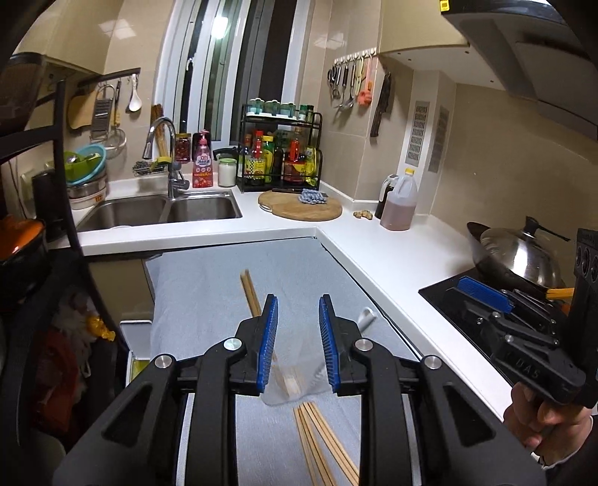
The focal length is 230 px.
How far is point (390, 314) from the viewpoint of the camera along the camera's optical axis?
1.563ft

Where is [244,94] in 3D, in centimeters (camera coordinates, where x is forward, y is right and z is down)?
(102.8, -29.9, -80.8)

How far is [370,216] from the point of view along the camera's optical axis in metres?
0.922

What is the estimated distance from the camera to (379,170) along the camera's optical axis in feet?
2.951

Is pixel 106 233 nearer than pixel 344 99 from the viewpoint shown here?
Yes

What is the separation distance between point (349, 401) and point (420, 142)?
946 mm

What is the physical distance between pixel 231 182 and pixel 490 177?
1179mm

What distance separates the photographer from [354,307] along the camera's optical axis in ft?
1.697

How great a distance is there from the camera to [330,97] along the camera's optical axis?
38.18 inches

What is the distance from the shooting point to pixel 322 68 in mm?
1000

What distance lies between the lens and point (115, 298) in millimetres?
602

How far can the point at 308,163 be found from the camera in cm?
110.8

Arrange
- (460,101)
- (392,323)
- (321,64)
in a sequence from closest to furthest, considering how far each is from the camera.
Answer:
(392,323), (460,101), (321,64)

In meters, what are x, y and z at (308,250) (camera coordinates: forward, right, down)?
(0.711, 0.027, 0.023)

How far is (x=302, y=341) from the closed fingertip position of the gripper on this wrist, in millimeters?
327

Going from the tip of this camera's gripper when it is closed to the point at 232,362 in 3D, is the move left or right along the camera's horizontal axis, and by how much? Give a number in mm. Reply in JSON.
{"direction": "left", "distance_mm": 23}

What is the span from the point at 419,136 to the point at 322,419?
3.300 feet

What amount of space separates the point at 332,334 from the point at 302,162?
1.092m

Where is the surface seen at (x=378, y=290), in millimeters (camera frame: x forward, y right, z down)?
(515, 188, 113)

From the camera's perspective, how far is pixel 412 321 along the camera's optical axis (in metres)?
0.418

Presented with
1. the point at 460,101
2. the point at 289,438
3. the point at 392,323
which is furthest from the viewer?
the point at 460,101

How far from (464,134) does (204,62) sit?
1.314 metres

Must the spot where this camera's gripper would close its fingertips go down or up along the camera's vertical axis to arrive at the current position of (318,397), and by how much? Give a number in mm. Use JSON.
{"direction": "down", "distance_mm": 220}

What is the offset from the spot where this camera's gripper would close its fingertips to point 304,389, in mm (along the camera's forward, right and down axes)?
(181, 8, 197)

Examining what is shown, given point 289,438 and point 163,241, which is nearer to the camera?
point 289,438

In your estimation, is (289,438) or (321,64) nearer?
(289,438)

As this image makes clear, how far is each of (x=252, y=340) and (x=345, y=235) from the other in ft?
2.268
